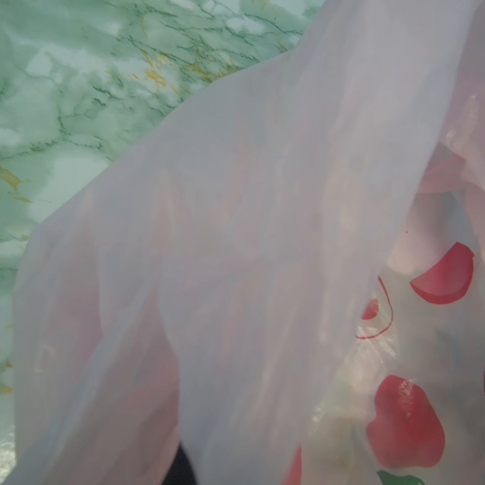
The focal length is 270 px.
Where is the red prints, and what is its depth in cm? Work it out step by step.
Location: (407, 424)
Edge pixels: (375, 417), (444, 435)
Apparent size = √((444 - 375)² + (435 - 417)²) = 71 px
Real size ≈ 4.9 cm
Distance = focal length × real size / apparent size = 270 × 4.9 / 71 = 18.6 cm
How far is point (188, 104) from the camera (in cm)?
16.0
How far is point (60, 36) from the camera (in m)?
0.151
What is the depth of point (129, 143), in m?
0.152
